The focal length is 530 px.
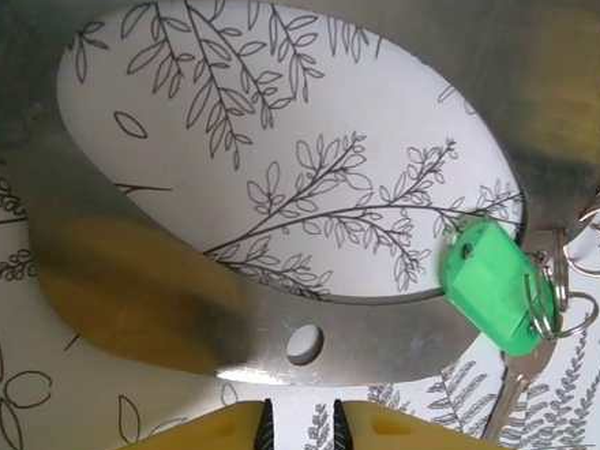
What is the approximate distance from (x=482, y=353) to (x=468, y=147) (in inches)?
2.29

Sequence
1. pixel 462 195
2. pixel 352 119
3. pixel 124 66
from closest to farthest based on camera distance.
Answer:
pixel 124 66 → pixel 352 119 → pixel 462 195

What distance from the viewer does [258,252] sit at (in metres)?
0.098

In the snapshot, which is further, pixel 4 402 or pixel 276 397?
pixel 276 397

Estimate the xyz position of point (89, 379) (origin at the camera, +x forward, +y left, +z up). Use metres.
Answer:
(0.087, 0.035, -0.026)

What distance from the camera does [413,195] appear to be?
116 mm

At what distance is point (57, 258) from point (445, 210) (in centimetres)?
8.3

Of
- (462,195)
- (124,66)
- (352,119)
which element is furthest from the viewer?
(462,195)

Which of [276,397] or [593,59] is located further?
[593,59]

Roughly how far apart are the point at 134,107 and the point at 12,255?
0.092 feet

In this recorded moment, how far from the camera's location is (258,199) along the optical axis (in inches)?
3.77

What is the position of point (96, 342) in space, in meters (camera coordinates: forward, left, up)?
(0.086, 0.033, -0.019)

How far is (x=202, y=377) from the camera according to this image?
0.098 metres

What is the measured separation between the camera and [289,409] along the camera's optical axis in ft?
0.367

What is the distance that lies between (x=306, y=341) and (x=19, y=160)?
6.3 centimetres

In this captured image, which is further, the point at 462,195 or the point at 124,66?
the point at 462,195

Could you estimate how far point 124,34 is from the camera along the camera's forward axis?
77 mm

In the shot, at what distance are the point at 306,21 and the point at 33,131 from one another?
48mm

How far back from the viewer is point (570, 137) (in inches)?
5.60

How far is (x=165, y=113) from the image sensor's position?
0.273 ft

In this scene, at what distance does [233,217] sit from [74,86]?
0.109 ft

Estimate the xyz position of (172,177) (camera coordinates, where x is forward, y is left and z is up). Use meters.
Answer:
(0.086, 0.021, 0.008)

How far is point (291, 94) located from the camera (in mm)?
95
